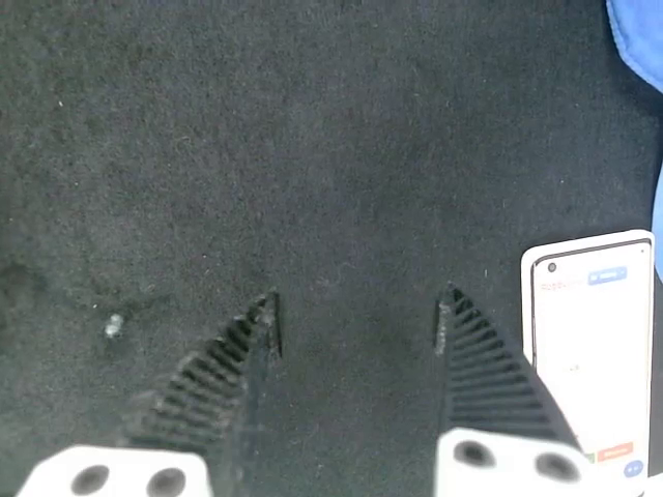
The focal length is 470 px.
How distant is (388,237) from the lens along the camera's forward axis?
0.724 ft

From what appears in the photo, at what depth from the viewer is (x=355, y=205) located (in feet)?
0.71

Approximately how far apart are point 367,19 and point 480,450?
0.18 m

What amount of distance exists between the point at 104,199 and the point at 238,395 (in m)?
0.13

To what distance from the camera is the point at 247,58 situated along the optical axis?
197 millimetres

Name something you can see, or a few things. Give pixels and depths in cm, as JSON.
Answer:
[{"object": "phone", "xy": [589, 352], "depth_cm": 24.5}]

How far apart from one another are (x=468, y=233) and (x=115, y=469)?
189 mm

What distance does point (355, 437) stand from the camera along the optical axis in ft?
0.76

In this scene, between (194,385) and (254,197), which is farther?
(254,197)

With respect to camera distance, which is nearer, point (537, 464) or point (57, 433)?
point (537, 464)

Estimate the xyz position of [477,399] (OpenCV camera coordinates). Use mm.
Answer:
(29, 30, 92)

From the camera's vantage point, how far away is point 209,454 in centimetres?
8.3

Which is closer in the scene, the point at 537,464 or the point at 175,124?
the point at 537,464

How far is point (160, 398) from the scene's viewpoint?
9.3cm

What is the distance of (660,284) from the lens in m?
0.25

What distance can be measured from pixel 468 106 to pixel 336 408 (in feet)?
0.51

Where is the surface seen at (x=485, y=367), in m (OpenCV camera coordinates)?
(0.033, 0.026, 0.099)

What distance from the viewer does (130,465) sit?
0.248 feet
